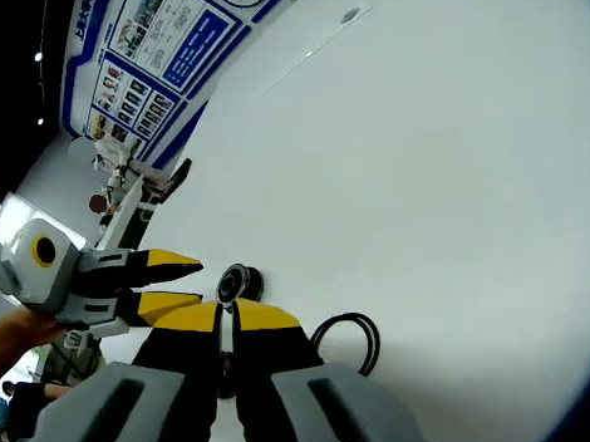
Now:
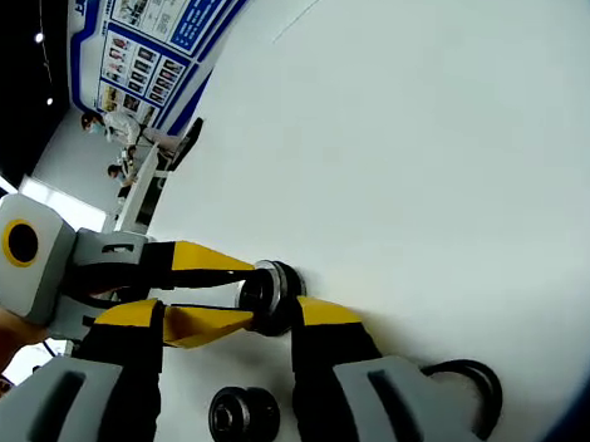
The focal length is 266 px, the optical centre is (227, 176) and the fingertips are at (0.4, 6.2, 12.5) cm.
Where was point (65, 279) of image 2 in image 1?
[72, 279]
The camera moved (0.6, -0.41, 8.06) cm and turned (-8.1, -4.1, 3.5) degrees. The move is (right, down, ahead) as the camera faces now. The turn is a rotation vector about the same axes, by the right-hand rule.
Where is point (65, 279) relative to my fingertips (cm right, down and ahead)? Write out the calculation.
In image 1: (72, 279)
Lens distortion: too large to triangulate
Depth: about 13.6 cm
Right of the camera: about -10.2 cm
Down from the camera: about 6.5 cm
Offset = (right, down, depth) - fingertips = (-10.2, 6.5, 13.6) - (0.4, 6.2, 12.5) = (-10.6, 0.3, 1.1) cm
Between the fingers? no
